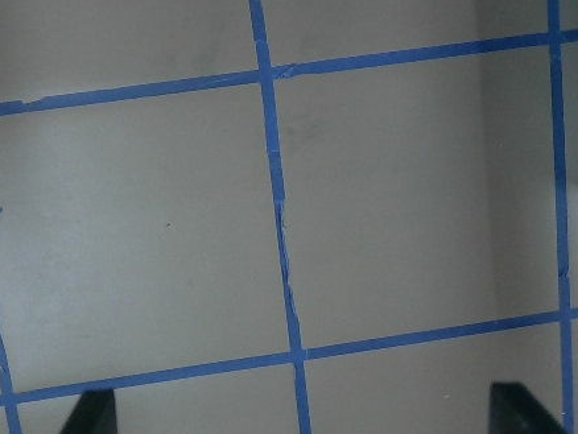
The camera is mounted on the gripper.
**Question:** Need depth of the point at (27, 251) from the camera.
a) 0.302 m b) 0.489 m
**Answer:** b

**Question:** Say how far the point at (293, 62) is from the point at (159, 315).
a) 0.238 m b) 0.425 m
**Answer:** a

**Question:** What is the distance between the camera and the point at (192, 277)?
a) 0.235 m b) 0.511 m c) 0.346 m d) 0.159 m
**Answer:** b

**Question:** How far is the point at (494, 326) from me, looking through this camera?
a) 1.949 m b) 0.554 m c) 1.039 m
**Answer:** b

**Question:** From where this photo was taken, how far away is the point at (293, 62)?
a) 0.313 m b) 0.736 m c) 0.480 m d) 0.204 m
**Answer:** c

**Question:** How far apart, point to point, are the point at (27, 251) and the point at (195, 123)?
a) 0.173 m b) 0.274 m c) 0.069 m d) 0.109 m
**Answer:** a

